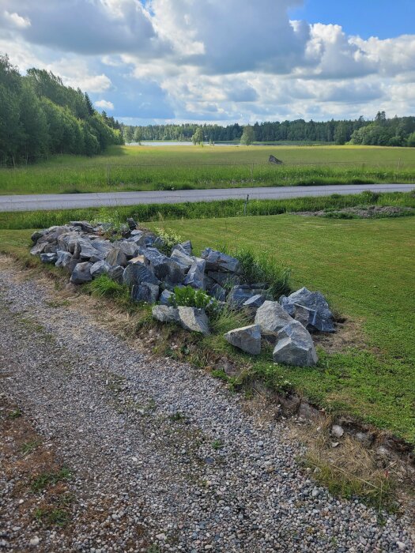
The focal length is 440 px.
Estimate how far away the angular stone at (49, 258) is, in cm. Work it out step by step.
Endpoints: (39, 258), (56, 258)
True size: about 38.3 cm
Apparent size = 56 - 39 = 17 px
Depth = focal length * true size / apparent size = 440 * 38.3 / 17 = 991.3 cm
